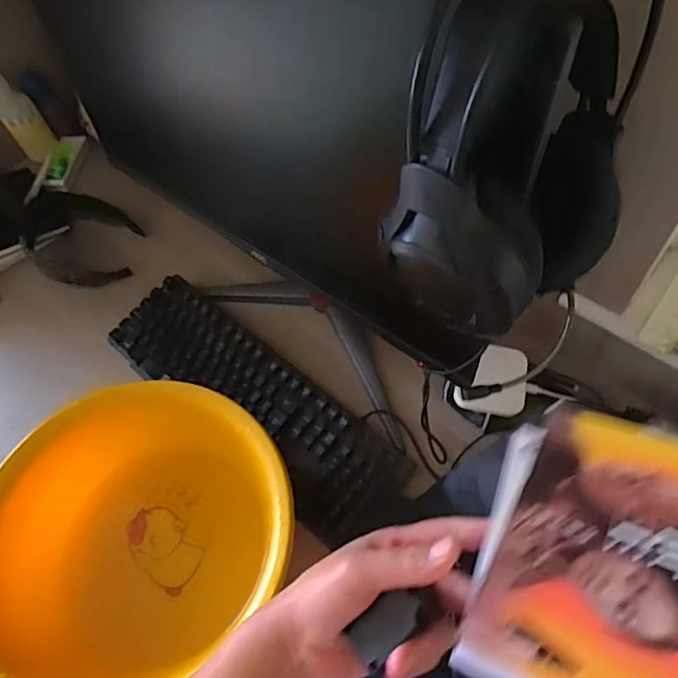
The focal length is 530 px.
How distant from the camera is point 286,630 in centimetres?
31.3

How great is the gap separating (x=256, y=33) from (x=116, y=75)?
21.3cm

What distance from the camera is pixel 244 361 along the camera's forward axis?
688mm

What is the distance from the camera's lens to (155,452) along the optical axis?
2.050 ft

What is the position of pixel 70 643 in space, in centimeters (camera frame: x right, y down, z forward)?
(-26.9, 30.6, 54.0)

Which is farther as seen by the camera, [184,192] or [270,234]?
[270,234]

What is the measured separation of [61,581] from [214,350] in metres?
0.30

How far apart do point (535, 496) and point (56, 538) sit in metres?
0.51

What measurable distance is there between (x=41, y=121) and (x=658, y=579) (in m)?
1.10

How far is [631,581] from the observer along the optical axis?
0.842 ft

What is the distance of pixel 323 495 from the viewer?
591mm

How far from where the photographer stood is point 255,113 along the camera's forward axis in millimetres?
807

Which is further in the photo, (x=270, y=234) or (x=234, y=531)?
(x=270, y=234)

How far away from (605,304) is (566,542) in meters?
0.38

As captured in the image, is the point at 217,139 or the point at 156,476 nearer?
the point at 156,476

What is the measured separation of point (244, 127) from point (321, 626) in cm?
70.6

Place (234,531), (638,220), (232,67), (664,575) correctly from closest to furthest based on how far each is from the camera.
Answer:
1. (664,575)
2. (638,220)
3. (234,531)
4. (232,67)

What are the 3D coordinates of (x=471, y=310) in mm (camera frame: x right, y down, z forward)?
(78, -17, 309)

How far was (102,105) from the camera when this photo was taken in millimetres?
662

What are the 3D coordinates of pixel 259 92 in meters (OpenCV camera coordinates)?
(-0.114, -0.361, 0.800)

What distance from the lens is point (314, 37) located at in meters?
0.80

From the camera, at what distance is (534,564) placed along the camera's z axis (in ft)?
0.90

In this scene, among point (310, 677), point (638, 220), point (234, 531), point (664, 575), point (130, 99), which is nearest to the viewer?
point (664, 575)
